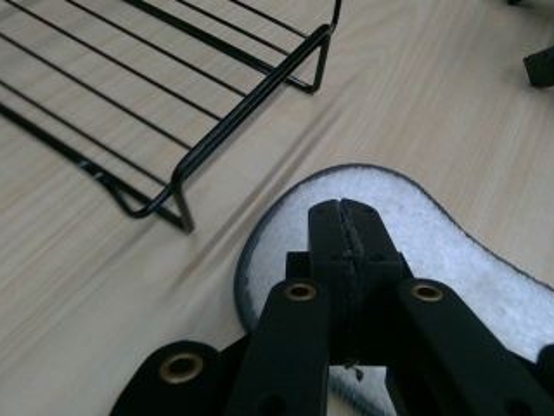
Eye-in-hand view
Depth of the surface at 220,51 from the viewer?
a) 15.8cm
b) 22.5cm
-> b
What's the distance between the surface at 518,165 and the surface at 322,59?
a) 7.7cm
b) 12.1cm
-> b
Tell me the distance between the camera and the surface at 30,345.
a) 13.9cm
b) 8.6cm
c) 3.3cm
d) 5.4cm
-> a
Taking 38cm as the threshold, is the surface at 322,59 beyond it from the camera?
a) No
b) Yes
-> a
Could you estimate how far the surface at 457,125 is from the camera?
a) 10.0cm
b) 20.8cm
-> b
